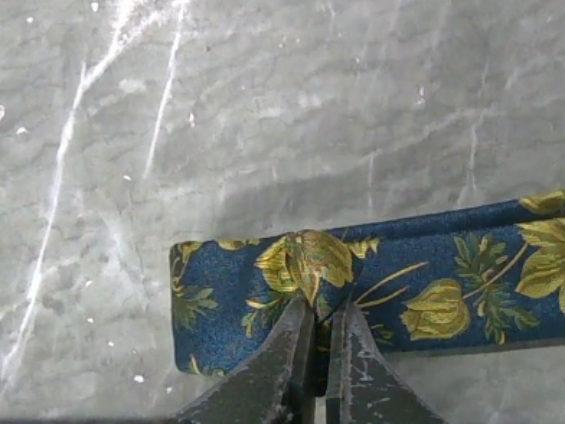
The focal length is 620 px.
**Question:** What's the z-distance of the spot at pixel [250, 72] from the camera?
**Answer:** Around 209 mm.

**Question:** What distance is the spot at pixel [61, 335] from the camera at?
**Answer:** Around 222 mm.

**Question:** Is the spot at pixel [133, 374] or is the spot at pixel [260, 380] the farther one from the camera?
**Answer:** The spot at pixel [133, 374].

